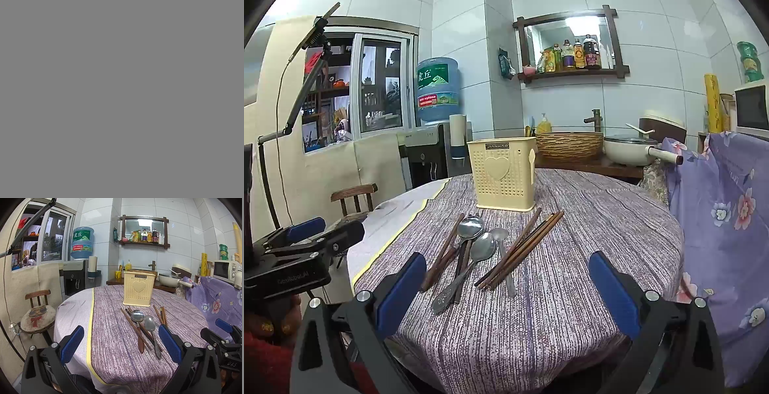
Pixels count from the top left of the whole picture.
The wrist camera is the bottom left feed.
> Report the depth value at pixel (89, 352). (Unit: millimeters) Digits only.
182
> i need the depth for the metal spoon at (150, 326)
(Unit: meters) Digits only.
0.278
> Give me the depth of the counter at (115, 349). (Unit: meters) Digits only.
0.201
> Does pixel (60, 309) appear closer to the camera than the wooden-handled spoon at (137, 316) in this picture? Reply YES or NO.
NO
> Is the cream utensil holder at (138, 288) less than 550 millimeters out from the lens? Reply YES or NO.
YES
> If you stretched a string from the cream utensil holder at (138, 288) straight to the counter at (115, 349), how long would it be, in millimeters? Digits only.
285
